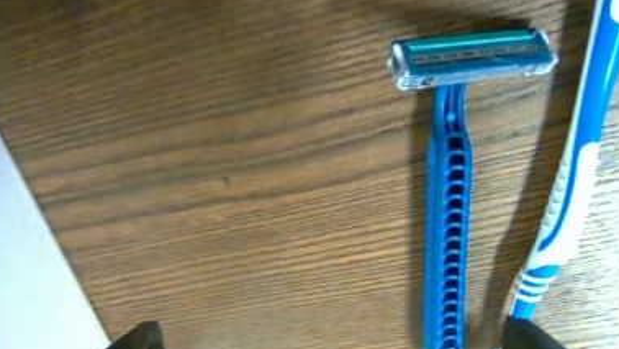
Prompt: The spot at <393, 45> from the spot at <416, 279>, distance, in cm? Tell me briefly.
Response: Approximately 7.9 centimeters.

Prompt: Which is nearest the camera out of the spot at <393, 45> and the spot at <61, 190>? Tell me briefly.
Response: Closer: the spot at <393, 45>

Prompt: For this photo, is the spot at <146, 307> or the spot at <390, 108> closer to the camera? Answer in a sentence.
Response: That would be the spot at <390, 108>.

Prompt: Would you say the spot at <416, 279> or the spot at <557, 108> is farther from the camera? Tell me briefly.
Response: The spot at <416, 279>, I'd say.

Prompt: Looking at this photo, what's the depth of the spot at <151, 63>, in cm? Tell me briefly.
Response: Roughly 15.9 centimeters from the viewpoint.

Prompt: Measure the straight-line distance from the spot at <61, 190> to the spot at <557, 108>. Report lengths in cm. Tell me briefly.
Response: Approximately 15.9 centimeters.

